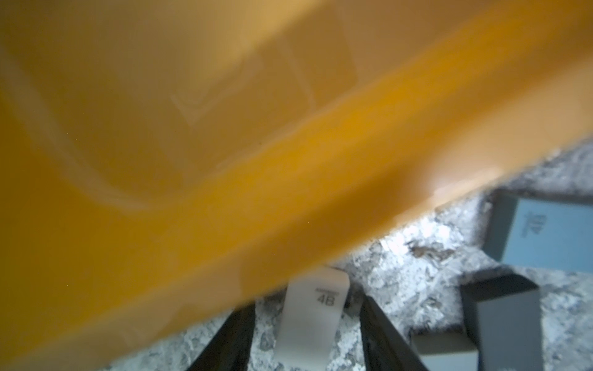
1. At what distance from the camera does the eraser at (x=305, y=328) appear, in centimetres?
8.8
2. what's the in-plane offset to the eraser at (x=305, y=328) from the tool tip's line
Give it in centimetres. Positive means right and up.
0.1, -0.1
